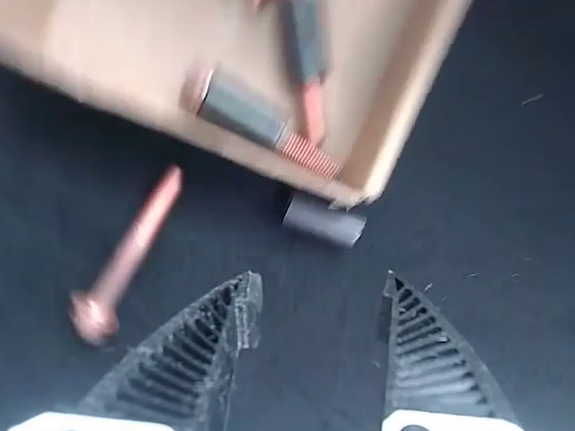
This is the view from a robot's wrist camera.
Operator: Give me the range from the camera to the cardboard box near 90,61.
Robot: 19.1 cm
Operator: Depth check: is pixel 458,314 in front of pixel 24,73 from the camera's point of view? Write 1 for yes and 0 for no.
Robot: 0
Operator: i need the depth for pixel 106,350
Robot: 20.4 cm
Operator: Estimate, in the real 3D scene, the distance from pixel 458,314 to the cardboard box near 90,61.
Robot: 19.9 cm
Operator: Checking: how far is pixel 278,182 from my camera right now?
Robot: 20.8 cm
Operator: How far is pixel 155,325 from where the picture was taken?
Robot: 20.6 cm
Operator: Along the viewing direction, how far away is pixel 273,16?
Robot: 20.2 cm
